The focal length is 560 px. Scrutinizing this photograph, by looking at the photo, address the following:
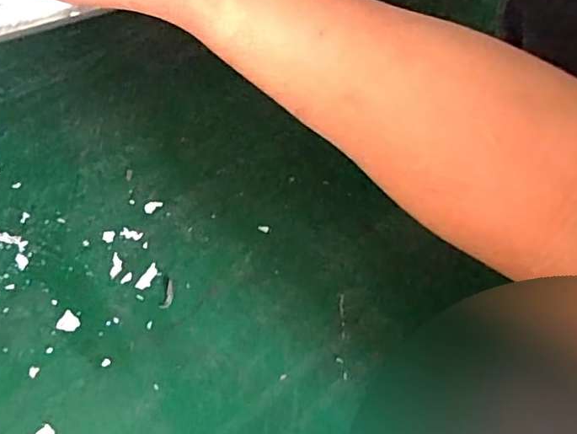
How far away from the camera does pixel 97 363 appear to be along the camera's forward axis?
59.2cm

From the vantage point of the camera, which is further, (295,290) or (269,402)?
(295,290)

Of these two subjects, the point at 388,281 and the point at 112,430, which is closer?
the point at 112,430

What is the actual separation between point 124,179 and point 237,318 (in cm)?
25.3

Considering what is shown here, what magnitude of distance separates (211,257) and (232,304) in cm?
6.7

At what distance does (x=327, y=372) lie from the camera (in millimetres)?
628

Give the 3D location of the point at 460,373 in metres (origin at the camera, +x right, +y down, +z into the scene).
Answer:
(0.178, 0.164, 0.629)

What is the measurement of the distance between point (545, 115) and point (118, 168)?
592 mm

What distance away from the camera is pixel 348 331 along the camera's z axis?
2.167ft

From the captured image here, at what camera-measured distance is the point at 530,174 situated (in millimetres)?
270

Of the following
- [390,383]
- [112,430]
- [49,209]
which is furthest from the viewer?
[49,209]

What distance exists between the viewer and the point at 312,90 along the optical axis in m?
0.290

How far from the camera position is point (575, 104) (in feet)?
0.906

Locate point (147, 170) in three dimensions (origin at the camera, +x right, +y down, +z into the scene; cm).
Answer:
(-19.3, -6.3, 75.3)

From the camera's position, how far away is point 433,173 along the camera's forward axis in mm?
280

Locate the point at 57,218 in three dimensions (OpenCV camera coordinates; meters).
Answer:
(-0.294, 0.003, 0.690)

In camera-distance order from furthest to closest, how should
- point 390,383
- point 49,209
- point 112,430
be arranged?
point 49,209 → point 390,383 → point 112,430

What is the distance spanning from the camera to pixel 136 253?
67.7 cm

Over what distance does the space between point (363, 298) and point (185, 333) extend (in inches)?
8.41

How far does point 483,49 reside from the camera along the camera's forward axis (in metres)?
0.289

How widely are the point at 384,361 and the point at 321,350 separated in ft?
0.224

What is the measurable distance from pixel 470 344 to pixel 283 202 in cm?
27.7

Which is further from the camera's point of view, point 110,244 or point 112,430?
point 110,244
